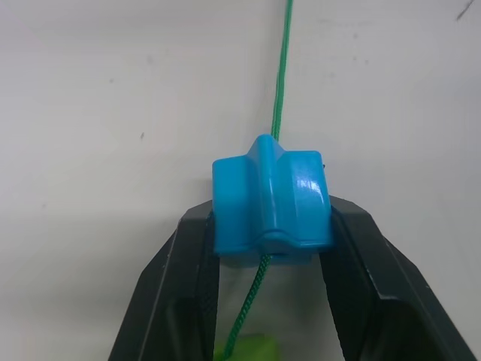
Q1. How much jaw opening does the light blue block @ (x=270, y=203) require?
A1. Probably around 3.2 centimetres.

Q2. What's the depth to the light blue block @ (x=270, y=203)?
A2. I'd estimate 7.5 centimetres.

